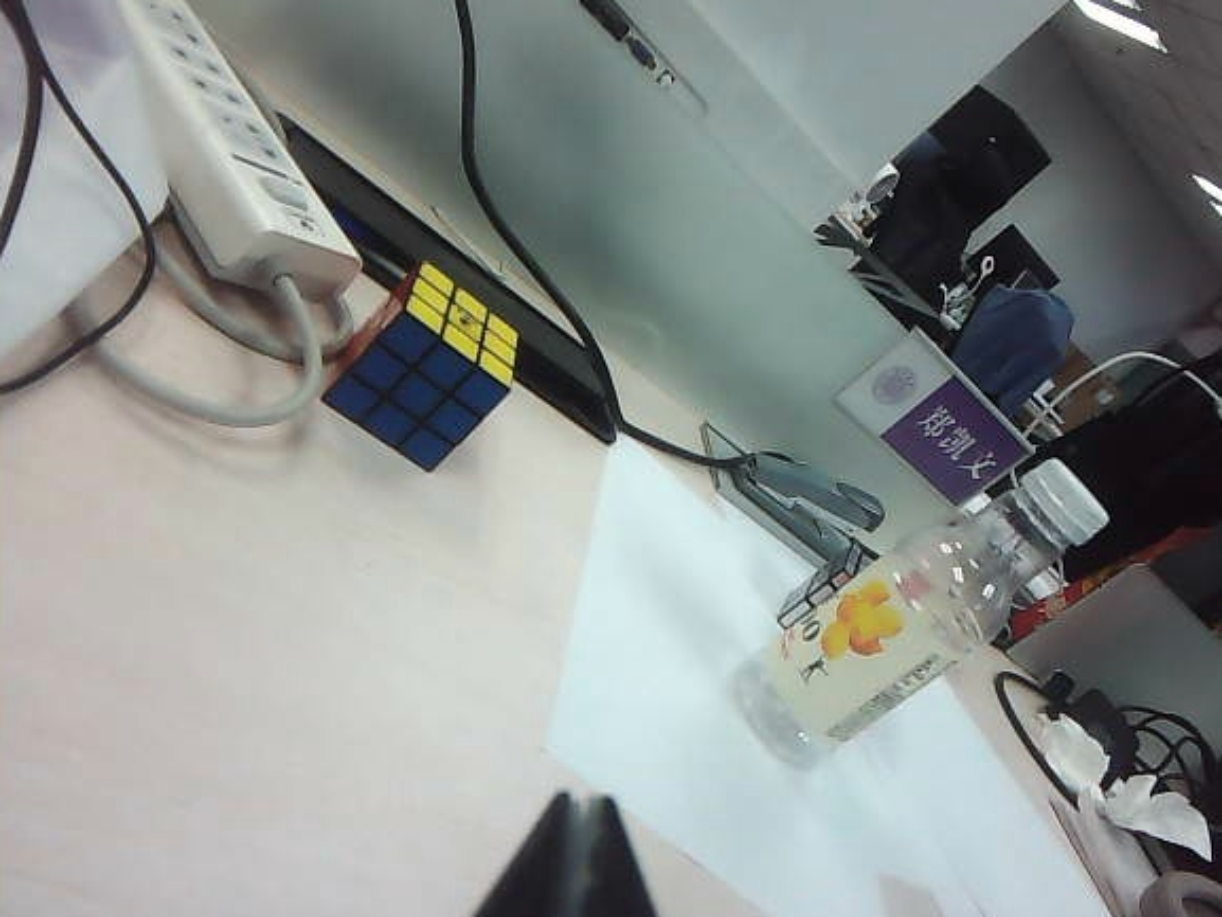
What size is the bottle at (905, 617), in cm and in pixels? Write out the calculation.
Physical size ≈ 20.7 cm
Edge pixels: (752, 725), (1087, 491)
Size in pixels = √((1087 − 752)² + (725 − 491)²) = 409 px
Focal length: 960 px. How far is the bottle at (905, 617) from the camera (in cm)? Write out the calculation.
Depth = focal length × physical size / size in pixels = 960 × 20.7 / 409 = 48.6 cm
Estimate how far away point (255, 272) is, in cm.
39.8
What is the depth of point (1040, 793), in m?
0.783
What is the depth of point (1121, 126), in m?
6.234
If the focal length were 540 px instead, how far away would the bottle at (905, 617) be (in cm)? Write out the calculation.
Depth = focal length × physical size / size in pixels = 540 × 20.7 / 409 = 27.3 cm
